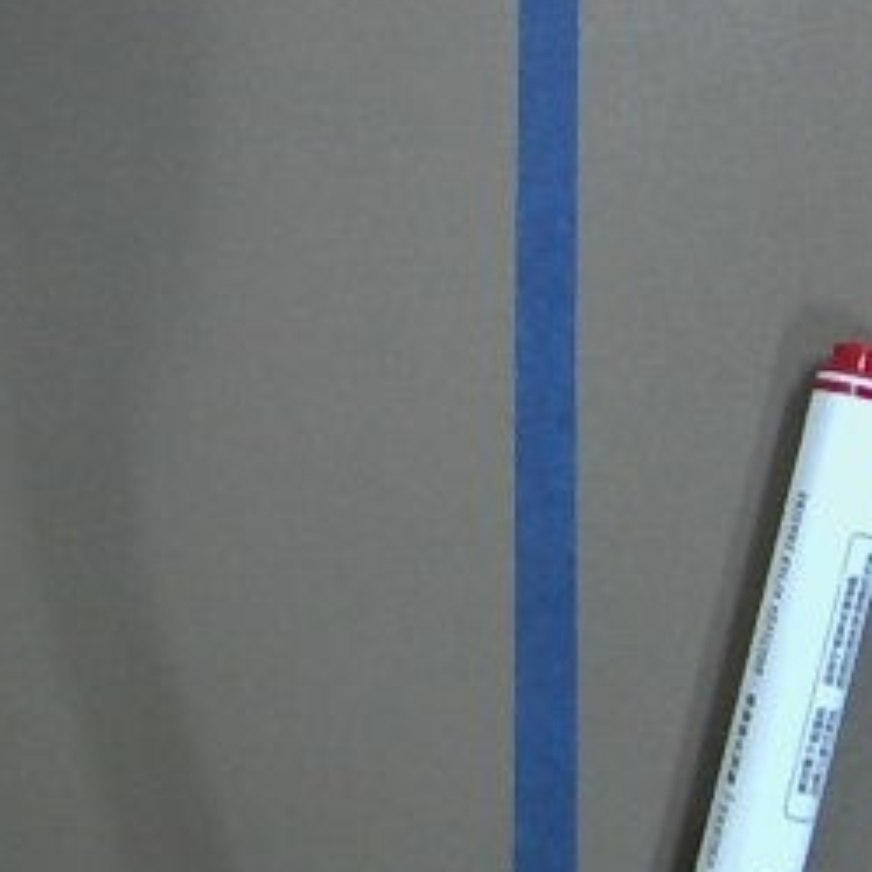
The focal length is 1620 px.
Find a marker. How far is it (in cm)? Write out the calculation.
Pixel: (856, 432)
Edge pixels: (738, 705), (836, 729)
Size in the image = sqrt((836 - 738)**2 + (729 - 705)**2) = 101 px
True size ~ 1.5 cm
Depth = focal length * true size / size in the image = 1620 * 1.5 / 101 = 24.1 cm
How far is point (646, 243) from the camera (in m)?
0.27
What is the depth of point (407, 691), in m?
0.26
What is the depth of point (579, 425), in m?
0.26
